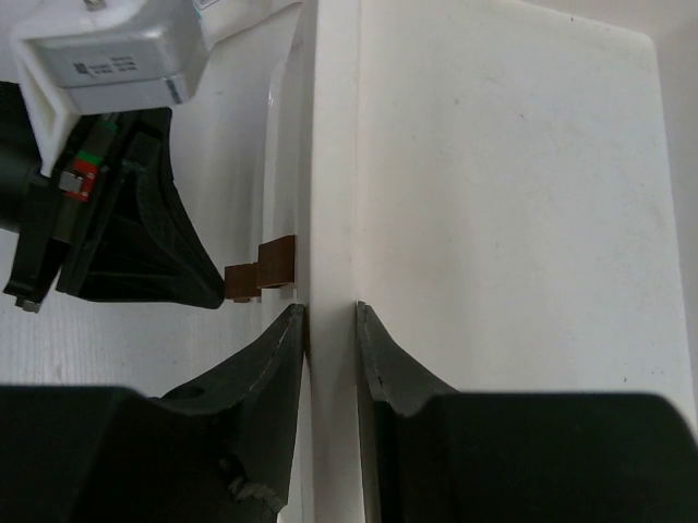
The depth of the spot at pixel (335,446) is 13 centimeters.
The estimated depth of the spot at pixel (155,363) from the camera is 34 centimeters.
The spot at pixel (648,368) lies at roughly 19 centimeters from the camera.
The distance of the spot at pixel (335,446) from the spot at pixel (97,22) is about 14 centimeters.
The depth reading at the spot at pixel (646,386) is 19 centimeters.
